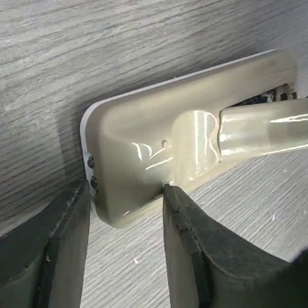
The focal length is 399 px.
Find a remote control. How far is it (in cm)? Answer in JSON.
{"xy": [147, 154], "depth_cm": 14.4}
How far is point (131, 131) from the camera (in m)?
0.139
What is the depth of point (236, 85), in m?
0.172
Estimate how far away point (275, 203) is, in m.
0.267
